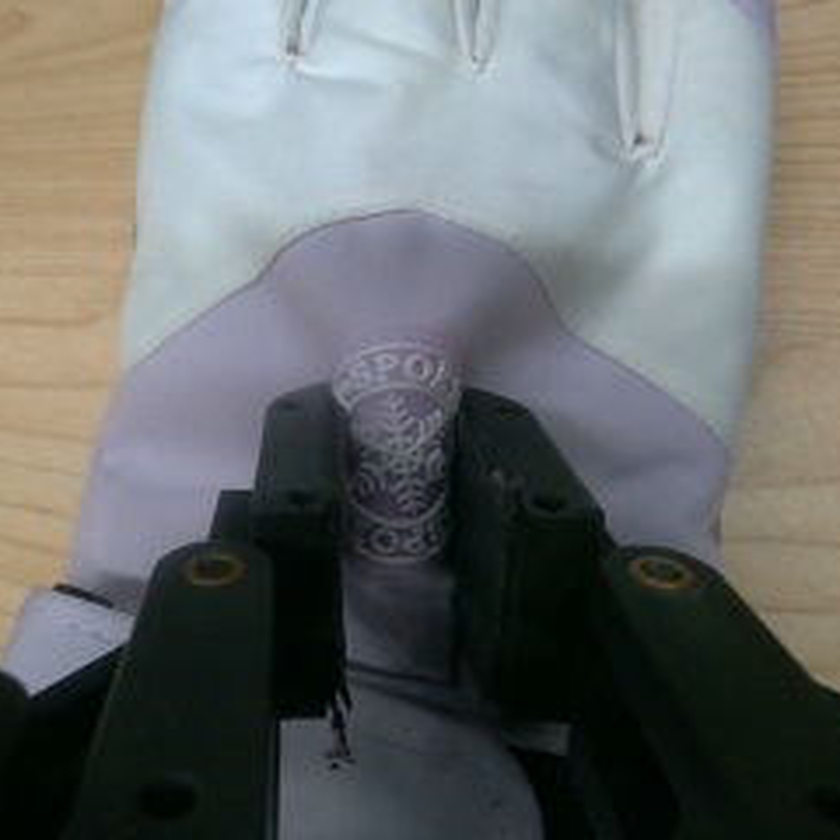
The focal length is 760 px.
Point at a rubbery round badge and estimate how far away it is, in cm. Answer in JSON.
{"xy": [397, 379], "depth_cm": 8.4}
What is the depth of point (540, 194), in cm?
8.8
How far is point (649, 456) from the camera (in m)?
0.097
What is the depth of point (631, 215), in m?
0.093
